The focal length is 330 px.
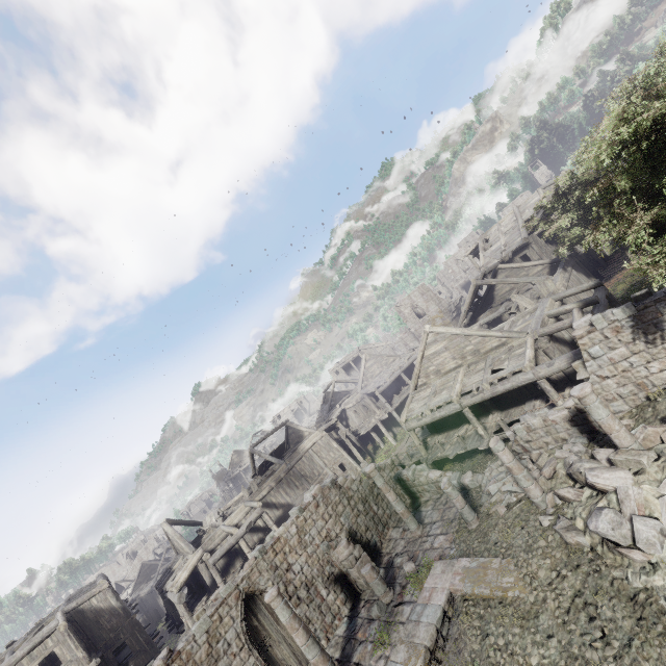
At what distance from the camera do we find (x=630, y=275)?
70.9 feet

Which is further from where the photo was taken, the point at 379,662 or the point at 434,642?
the point at 379,662

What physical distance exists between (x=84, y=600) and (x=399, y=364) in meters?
32.9

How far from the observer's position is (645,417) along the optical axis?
35.0ft

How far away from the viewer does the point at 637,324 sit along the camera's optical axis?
1060 cm

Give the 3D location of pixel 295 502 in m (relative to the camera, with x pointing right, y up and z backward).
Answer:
(-3.22, -14.34, -28.23)

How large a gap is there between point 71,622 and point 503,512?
989 inches

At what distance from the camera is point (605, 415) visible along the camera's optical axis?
31.8 feet

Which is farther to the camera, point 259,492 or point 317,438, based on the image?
point 317,438

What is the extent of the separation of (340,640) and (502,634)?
7.45 m

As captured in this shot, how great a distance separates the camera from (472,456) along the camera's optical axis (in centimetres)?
2000

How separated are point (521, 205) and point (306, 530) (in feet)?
114

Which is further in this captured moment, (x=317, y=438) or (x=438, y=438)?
(x=317, y=438)

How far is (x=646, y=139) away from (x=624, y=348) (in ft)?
20.3

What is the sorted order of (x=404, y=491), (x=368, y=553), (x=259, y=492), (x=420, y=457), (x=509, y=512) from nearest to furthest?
(x=509, y=512) < (x=368, y=553) < (x=404, y=491) < (x=420, y=457) < (x=259, y=492)

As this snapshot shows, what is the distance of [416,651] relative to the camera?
10.5 meters

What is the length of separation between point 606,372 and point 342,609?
585 inches

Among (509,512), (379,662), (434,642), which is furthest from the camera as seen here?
(509,512)

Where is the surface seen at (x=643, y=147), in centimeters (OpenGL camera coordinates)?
(835, 499, -895)

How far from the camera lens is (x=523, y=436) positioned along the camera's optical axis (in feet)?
46.2

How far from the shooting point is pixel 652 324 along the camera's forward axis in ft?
34.1

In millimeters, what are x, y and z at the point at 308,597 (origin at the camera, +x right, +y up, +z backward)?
(-1079, -11687, -14695)

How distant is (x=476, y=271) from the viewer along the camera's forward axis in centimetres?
6750
